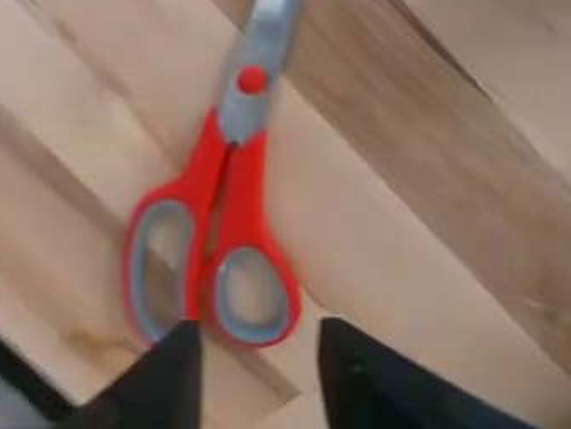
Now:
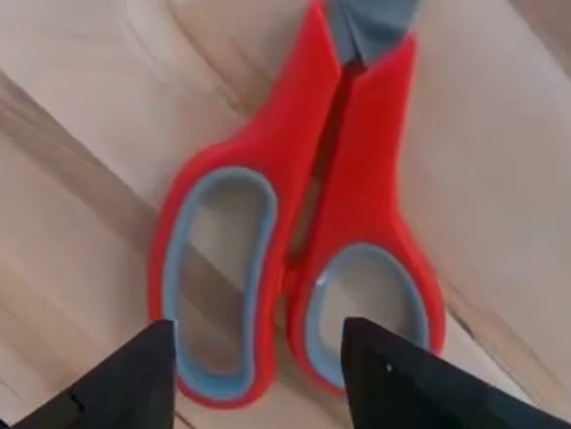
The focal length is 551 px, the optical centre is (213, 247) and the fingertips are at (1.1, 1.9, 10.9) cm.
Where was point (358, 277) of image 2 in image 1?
[247, 267]
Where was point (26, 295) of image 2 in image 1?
[46, 273]
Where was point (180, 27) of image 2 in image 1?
[140, 121]
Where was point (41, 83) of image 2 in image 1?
[61, 148]
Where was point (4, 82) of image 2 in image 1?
[40, 146]
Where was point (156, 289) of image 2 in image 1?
[127, 274]
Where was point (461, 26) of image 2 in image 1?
[290, 125]
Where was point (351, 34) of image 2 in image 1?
[230, 128]
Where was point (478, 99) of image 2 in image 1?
[305, 165]
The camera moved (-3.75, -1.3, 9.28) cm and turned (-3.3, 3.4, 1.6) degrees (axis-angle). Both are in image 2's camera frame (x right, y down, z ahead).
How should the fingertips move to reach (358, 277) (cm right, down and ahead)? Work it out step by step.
Match in image 1: (247, 267)
Lens distortion: small
Without the rotation = (247, 267) rotated by (3.3, -3.4, -1.6) degrees = (214, 235)
Disparity in x = 214 - 358 = -144 px
Pixels from centre = 214 - 213 = 1 px
Depth = (focal length * move right - pixels from centre * move ahead) / disparity = (551 * (-3.75) - 1 * 9.28) / (-144) = (-2066.25 - 9.28) / (-144) = -2075.53 / (-144) = 14.4 cm
Right of the camera = (x - centre x) * depth / focal length = (358 - 213) * 14.4 / 551 = 3.8 cm
Down from the camera = (y - centre y) * depth / focal length = (277 - 247) * 14.4 / 551 = 0.8 cm
From the fingertips = (right, down, depth) - fingertips = (3.8, 0.8, 14.4) - (1.1, 1.9, 10.9) = (2.7, -1.1, 3.5) cm
Would the fingertips close on that exact spot? no
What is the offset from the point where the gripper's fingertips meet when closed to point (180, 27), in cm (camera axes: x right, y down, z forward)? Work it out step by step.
Match in image 1: (140, 121)
Lens distortion: small
Without the rotation = (140, 121) rotated by (3.3, -3.4, -1.6) degrees = (101, 88)
Disparity in x = 101 - 180 = -79 px
Pixels from centre = 101 - 213 = -112 px
Depth = (focal length * move right - pixels from centre * move ahead) / disparity = (551 * (-3.75) - (-112) * 9.28) / (-79) = (-2066.25 - (-1039.36)) / (-79) = -1026.89 / (-79) = 13.0 cm
Right of the camera = (x - centre x) * depth / focal length = (180 - 213) * 13.0 / 551 = -0.8 cm
Down from the camera = (y - centre y) * depth / focal length = (27 - 247) * 13.0 / 551 = -5.2 cm
From the fingertips = (right, down, depth) - fingertips = (-0.8, -5.2, 13.0) - (1.1, 1.9, 10.9) = (-1.9, -7.1, 2.1) cm
Would the fingertips close on that exact spot? no
